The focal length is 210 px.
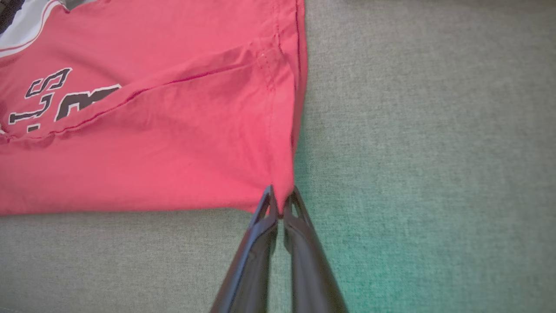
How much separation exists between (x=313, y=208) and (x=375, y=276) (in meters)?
0.044

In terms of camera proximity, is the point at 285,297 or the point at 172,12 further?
the point at 172,12

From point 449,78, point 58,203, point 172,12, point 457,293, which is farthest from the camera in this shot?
point 172,12

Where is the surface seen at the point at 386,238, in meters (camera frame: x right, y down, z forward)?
(0.053, 0.032, 0.105)

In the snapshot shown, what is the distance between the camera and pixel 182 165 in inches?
5.36

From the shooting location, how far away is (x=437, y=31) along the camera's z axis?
0.124 m

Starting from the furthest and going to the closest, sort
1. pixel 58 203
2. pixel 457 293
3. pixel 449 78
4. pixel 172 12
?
pixel 172 12
pixel 58 203
pixel 449 78
pixel 457 293

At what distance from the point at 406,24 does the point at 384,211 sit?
0.117 meters

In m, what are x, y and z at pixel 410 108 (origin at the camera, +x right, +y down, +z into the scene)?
(0.072, -0.036, 0.116)

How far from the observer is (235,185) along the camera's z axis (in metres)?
0.123

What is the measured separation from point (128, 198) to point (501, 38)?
0.246m

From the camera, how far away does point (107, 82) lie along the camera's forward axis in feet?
0.555

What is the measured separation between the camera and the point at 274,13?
0.147 meters

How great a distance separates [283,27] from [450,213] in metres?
0.145

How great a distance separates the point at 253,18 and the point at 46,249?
0.235m

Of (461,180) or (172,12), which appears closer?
(461,180)

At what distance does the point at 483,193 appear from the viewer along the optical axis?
0.321 feet

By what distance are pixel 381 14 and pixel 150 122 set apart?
16.8 centimetres

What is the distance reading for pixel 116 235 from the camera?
14.2 cm

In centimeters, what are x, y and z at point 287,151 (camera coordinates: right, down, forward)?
(0.4, -1.1, 10.7)

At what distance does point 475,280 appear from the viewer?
0.090 metres

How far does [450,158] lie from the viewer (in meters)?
0.105

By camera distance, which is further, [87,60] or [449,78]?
[87,60]
